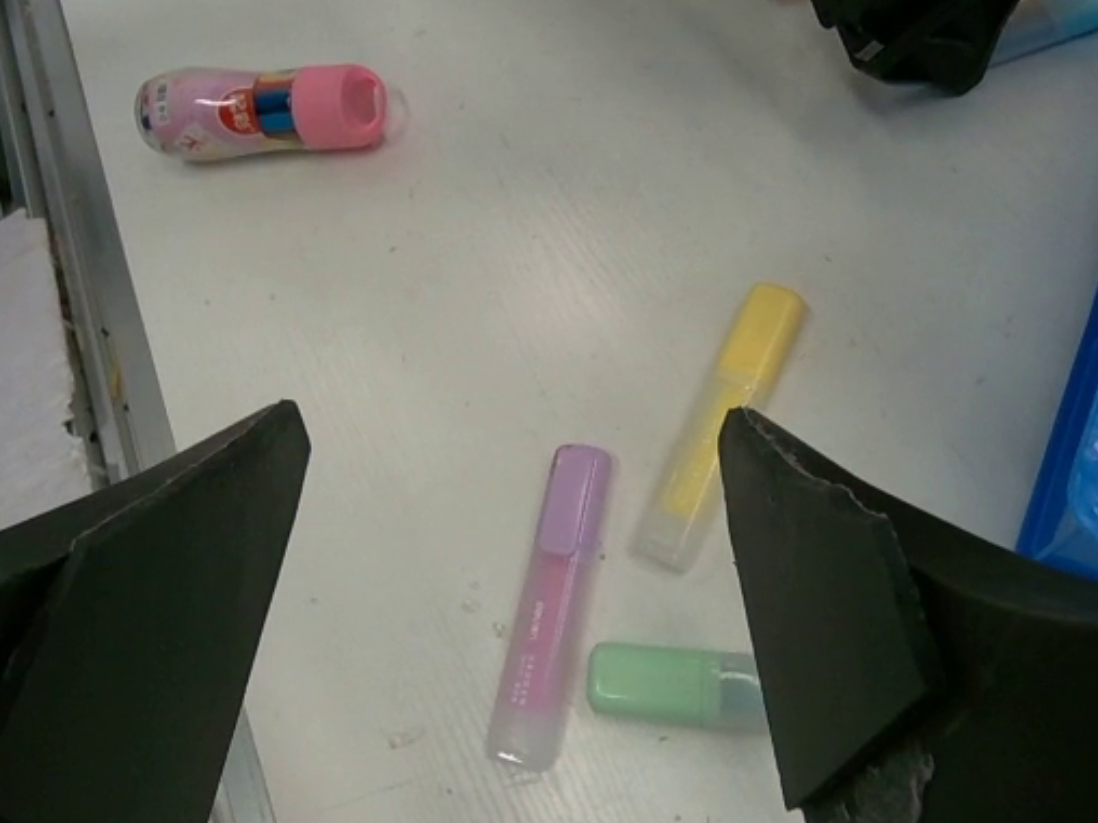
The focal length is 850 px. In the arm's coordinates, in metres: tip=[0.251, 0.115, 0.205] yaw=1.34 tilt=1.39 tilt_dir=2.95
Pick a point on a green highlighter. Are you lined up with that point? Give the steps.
Green highlighter: pixel (649, 683)
Going straight down, the gripper lands at: (644, 621)
Offset right in the picture ≈ 0.002 m
Offset up in the picture ≈ -0.023 m
Picture right, in the arm's axes = (cos(yaw), sin(yaw)) = (cos(1.34), sin(1.34)) = (0.229, 0.973)
Picture up, in the arm's axes = (-sin(yaw), cos(yaw)) = (-0.973, 0.229)
Move = offset right * picture right + offset up * picture up = 0.002 * (0.229, 0.973) + (-0.023) * (-0.973, 0.229) = (0.023, -0.003) m
New position = tip + move = (0.251, 0.115) + (0.023, -0.003) = (0.274, 0.112) m
Distance to move = sqrt(0.023^2 + (-0.003)^2) = 0.023 m
Lined up (within 0.02 m)? 0.023 >= 0.02, so no
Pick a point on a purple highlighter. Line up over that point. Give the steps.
Purple highlighter: pixel (534, 690)
Going straight down, the gripper lands at: (644, 621)
Offset right in the picture ≈ -0.038 m
Offset up in the picture ≈ -0.024 m
Picture right, in the arm's axes = (cos(yaw), sin(yaw)) = (cos(1.34), sin(1.34)) = (0.229, 0.973)
Picture up, in the arm's axes = (-sin(yaw), cos(yaw)) = (-0.973, 0.229)
Move = offset right * picture right + offset up * picture up = -0.038 * (0.229, 0.973) + (-0.024) * (-0.973, 0.229) = (0.015, -0.042) m
New position = tip + move = (0.251, 0.115) + (0.015, -0.042) = (0.266, 0.073) m
Distance to move = sqrt(0.015^2 + (-0.042)^2) = 0.045 m
Lined up to begin with (within 0.02 m)? 0.045 >= 0.02, so no
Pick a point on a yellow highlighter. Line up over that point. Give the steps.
Yellow highlighter: pixel (751, 359)
Going straight down, the gripper lands at: (644, 621)
Offset right in the picture ≈ 0.049 m
Offset up in the picture ≈ 0.093 m
Picture right, in the arm's axes = (cos(yaw), sin(yaw)) = (cos(1.34), sin(1.34)) = (0.229, 0.973)
Picture up, in the arm's axes = (-sin(yaw), cos(yaw)) = (-0.973, 0.229)
Move = offset right * picture right + offset up * picture up = 0.049 * (0.229, 0.973) + 0.093 * (-0.973, 0.229) = (-0.079, 0.069) m
New position = tip + move = (0.251, 0.115) + (-0.079, 0.069) = (0.172, 0.184) m
Distance to move = sqrt((-0.079)^2 + 0.069^2) = 0.105 m
Lined up to begin with (within 0.02 m)? 0.105 >= 0.02, so no
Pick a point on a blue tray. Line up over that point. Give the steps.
Blue tray: pixel (1088, 538)
Going straight down, the gripper lands at: (644, 621)
Offset right in the picture ≈ 0.127 m
Offset up in the picture ≈ 0.001 m
Picture right, in the arm's axes = (cos(yaw), sin(yaw)) = (cos(1.34), sin(1.34)) = (0.229, 0.973)
Picture up, in the arm's axes = (-sin(yaw), cos(yaw)) = (-0.973, 0.229)
Move = offset right * picture right + offset up * picture up = 0.127 * (0.229, 0.973) + 0.001 * (-0.973, 0.229) = (0.028, 0.124) m
New position = tip + move = (0.251, 0.115) + (0.028, 0.124) = (0.279, 0.239) m
Distance to move = sqrt(0.028^2 + 0.124^2) = 0.127 m
Lined up to begin with (within 0.02 m)? 0.127 >= 0.02, so no
